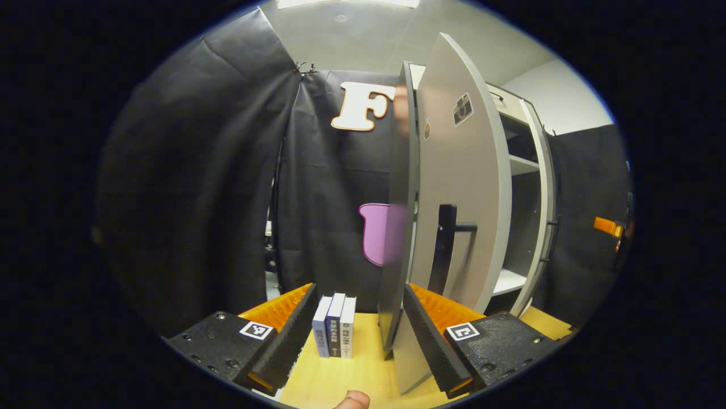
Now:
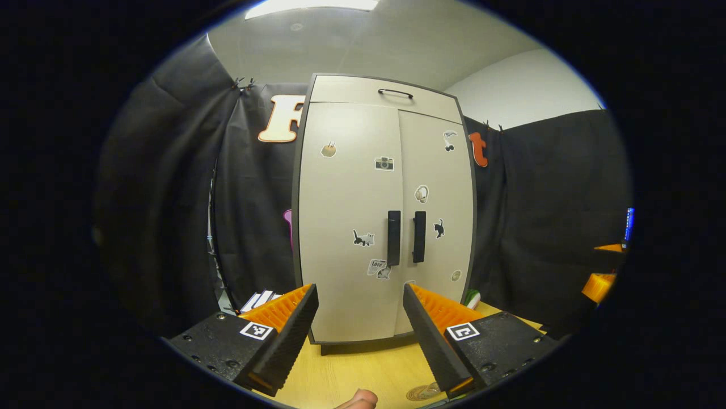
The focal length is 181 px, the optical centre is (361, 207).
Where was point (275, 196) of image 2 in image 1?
[350, 188]
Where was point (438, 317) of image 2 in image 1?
on the gripper
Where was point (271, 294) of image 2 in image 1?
[344, 297]
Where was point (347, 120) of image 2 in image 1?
hidden
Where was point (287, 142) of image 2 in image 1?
[365, 131]
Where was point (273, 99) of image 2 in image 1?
[343, 85]
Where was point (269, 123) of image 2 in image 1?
[342, 110]
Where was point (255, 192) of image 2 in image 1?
[328, 184]
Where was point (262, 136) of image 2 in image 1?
[335, 122]
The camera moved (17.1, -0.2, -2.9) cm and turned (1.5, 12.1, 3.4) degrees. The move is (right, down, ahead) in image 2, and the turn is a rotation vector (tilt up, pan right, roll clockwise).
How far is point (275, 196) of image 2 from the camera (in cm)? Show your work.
Same point in image 1: (350, 188)
Lens distortion: too large to triangulate
Depth by eye ≈ 68.3 cm
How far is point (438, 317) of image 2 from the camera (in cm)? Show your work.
Same point in image 1: it moves with the camera, so can't triangulate
Depth by eye ≈ 8.7 cm
